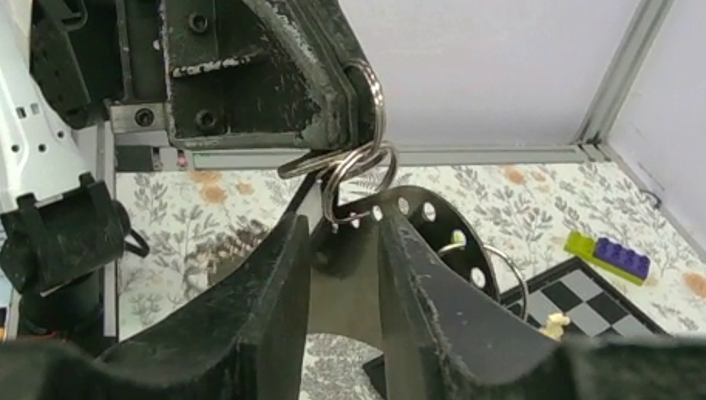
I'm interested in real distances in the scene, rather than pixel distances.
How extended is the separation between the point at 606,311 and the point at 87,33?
1.962 feet

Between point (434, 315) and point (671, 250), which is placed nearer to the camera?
point (434, 315)

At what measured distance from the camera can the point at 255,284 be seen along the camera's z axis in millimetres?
101

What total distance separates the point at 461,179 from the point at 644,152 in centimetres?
30.7

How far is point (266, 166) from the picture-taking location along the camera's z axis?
819 mm

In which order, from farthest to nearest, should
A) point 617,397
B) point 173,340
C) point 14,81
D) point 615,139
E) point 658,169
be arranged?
1. point 615,139
2. point 658,169
3. point 14,81
4. point 173,340
5. point 617,397

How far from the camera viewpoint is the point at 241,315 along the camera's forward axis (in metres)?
0.09

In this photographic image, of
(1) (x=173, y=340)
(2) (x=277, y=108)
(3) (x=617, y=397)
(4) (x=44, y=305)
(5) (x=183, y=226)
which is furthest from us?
(5) (x=183, y=226)

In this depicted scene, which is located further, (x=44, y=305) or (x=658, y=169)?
(x=658, y=169)

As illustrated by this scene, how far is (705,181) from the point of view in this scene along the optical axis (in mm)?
877

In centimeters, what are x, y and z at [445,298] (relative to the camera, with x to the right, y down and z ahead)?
(1.3, 1.4, 9.6)

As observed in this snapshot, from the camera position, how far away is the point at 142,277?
65.0cm

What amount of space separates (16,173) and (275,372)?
0.45m

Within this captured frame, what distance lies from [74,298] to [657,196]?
0.77 meters

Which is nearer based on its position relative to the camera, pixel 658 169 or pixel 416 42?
pixel 416 42

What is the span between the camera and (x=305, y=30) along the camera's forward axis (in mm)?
163

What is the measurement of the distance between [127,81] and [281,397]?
5.62 inches

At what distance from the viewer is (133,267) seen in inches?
25.82

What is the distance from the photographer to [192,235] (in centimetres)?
70.5

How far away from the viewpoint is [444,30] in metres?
0.86

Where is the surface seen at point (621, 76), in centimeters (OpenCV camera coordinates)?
(39.8, -18.4, 98.1)

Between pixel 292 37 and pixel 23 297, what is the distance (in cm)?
49.9

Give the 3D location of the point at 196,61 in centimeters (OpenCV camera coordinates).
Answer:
(-4.6, -4.1, 19.4)
